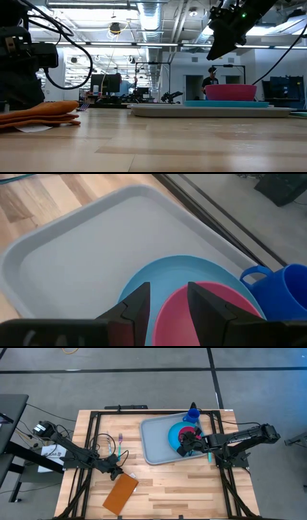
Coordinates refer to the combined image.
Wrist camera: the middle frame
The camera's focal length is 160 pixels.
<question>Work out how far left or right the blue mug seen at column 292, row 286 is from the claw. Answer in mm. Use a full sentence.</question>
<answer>With respect to the gripper tips, the lateral displacement of the blue mug seen at column 292, row 286 is 226 mm to the right.</answer>
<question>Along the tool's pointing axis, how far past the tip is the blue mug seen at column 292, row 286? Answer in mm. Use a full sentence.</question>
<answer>The along-axis distance from the fingertips to the blue mug seen at column 292, row 286 works out to 138 mm.</answer>
